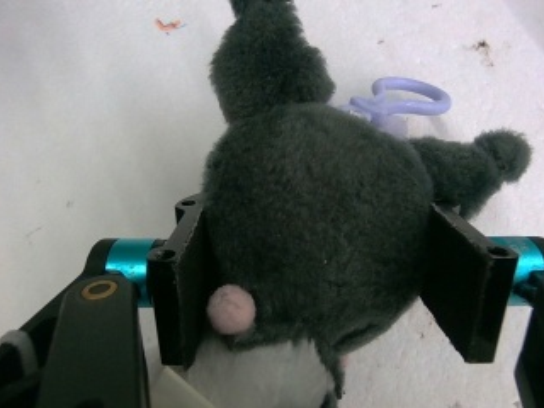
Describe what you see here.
A gripper with black jaws and shiny teal parts holds a fuzzy dark grey stuffed toy with a lilac plastic clip over a whitish surface marked with a few bits of debris.
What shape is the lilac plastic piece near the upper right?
An open oval loop
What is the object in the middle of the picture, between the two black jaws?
It is a dark grey plush toy.
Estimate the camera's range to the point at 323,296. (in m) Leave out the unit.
0.07
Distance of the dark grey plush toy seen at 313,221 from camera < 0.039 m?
no
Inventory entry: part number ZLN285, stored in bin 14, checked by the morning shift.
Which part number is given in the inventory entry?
ZLN285
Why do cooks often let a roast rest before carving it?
Resting helps the meat keep more of its juices when it is cut.
